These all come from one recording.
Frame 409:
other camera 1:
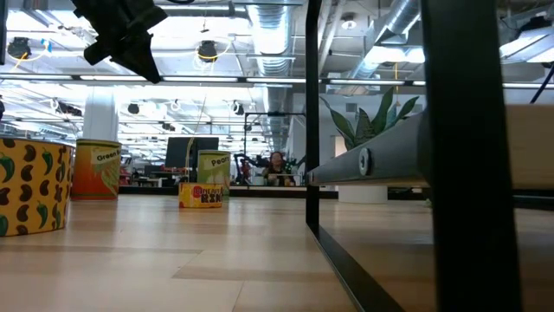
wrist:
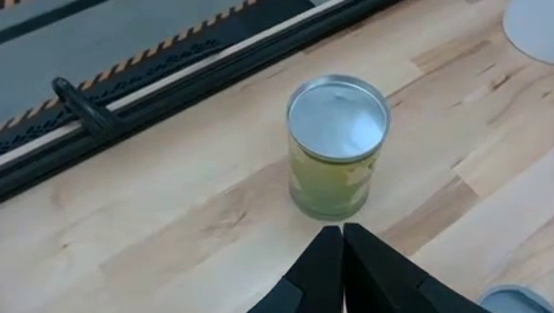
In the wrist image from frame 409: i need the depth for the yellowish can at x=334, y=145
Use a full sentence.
In camera coordinates, the yellowish can at x=334, y=145 has a depth of 263 mm.
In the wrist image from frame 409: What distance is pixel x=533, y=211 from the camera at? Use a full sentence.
The estimated depth of pixel x=533, y=211 from the camera is 337 mm.
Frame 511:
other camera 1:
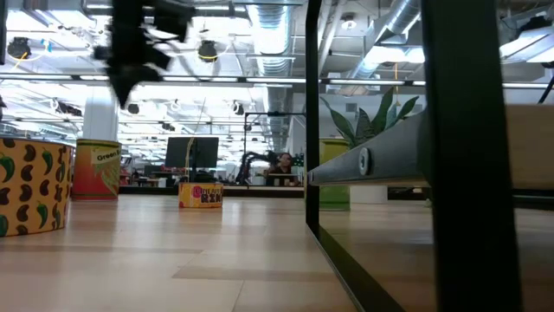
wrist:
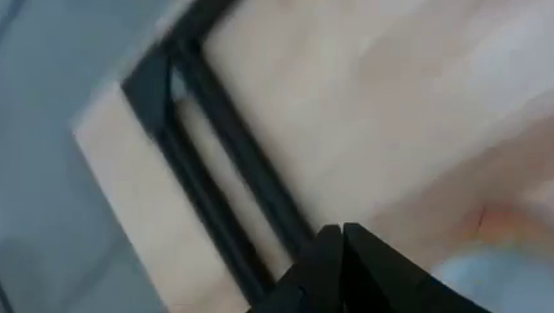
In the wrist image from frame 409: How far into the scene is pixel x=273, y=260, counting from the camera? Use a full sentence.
Measured from the camera, pixel x=273, y=260 is 324 mm away.
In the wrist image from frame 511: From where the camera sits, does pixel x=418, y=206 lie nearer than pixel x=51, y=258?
Yes
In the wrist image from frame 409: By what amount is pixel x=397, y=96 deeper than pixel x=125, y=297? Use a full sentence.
Pixel x=397, y=96 is more remote from the camera than pixel x=125, y=297 by 89 mm.
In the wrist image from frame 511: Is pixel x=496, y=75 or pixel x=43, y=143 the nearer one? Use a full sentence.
Measured from the camera, the closer of pixel x=496, y=75 and pixel x=43, y=143 is pixel x=496, y=75.
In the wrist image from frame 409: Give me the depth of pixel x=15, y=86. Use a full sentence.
Pixel x=15, y=86 has a depth from the camera of 1572 mm.
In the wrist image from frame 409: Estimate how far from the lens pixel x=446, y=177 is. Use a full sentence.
Pixel x=446, y=177 sits 356 mm from the camera.
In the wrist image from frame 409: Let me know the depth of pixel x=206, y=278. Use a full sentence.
From the lens, pixel x=206, y=278 is about 319 mm away.
